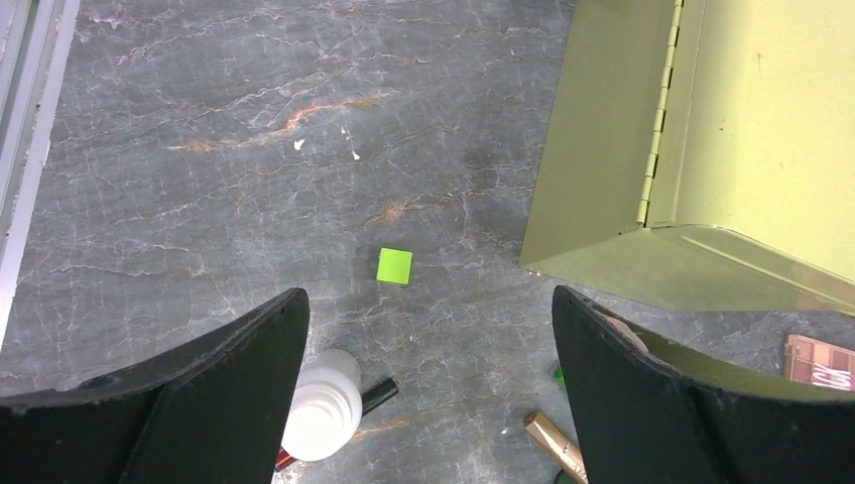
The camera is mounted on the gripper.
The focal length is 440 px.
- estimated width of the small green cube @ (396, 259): 25 mm.
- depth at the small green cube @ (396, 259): 334 mm.
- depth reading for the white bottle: 194 mm.
